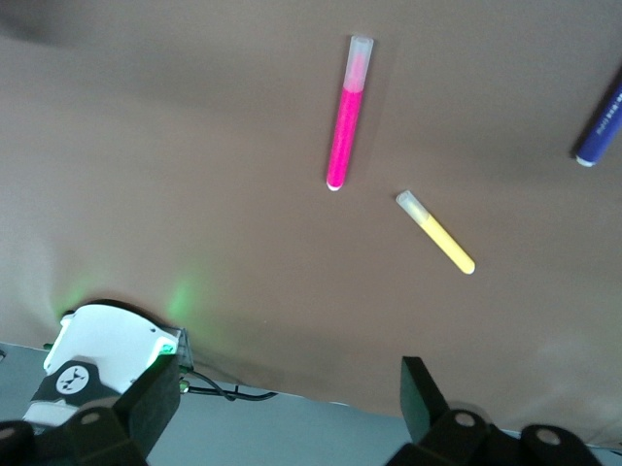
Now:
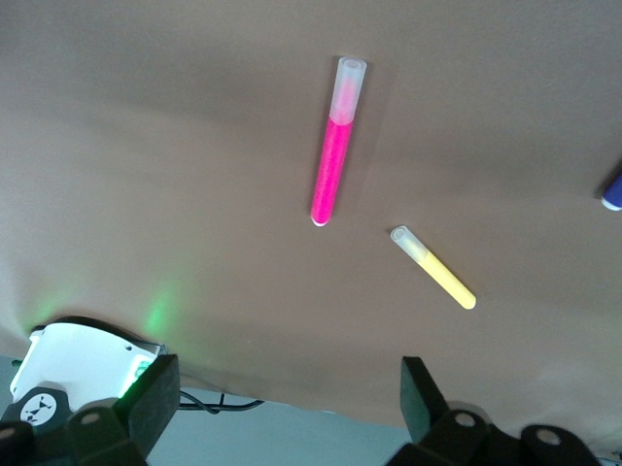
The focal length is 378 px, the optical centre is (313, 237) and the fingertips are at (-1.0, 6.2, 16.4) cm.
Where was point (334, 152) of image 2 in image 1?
[347, 119]
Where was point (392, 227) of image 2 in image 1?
[397, 192]
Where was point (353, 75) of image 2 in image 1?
[363, 49]
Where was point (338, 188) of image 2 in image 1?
[350, 154]
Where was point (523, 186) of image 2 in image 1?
[509, 149]
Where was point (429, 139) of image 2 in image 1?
[426, 106]
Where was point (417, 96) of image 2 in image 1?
[415, 68]
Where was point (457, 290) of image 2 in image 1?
[456, 254]
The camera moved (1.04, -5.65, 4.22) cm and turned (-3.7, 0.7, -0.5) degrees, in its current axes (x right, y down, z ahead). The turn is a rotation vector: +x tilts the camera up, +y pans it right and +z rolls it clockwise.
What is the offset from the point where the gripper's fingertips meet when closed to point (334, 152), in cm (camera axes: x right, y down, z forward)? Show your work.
Match in image 1: (347, 119)
Lens distortion: small
Corrected for the turn = (347, 119) rotated by (3.7, -0.7, 0.5) degrees = (344, 92)
Shift in y = 92 − 152 = -60 px
Pixels from centre = 92 − 237 = -145 px
Depth = (focal length × move down − pixels from centre × move ahead) / shift = (378 × (-5.65) − (-145) × 4.22) / (-60) = (-2135.7 − (-611.9)) / (-60) = -1523.8 / (-60) = 25.4 cm
Right of the camera = (x − centre x) × depth / focal length = (334 − 313) × 25.4 / 378 = 1.4 cm
Down from the camera = (y − centre y) × depth / focal length = (152 − 237) × 25.4 / 378 = -5.7 cm
Offset = (right, down, depth) − fingertips = (1.4, -5.7, 25.4) − (-1.0, 6.2, 16.4) = (2.4, -11.9, 9.0) cm
Between the fingers? no
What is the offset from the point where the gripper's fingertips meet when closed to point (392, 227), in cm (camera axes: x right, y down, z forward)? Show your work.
Match in image 1: (397, 192)
Lens distortion: small
Corrected for the turn = (397, 192) rotated by (3.7, -0.7, 0.5) degrees = (393, 168)
Shift in y = 168 − 227 = -59 px
Pixels from centre = 168 − 237 = -69 px
Depth = (focal length × move down − pixels from centre × move ahead) / shift = (378 × (-5.65) − (-69) × 4.22) / (-59) = (-2135.7 − (-291.18)) / (-59) = -1844.52 / (-59) = 31.3 cm
Right of the camera = (x − centre x) × depth / focal length = (392 − 313) × 31.3 / 378 = 6.5 cm
Down from the camera = (y − centre y) × depth / focal length = (227 − 237) × 31.3 / 378 = -0.8 cm
Offset = (right, down, depth) − fingertips = (6.5, -0.8, 31.3) − (-1.0, 6.2, 16.4) = (7.5, -7.0, 14.9) cm
Between the fingers? no
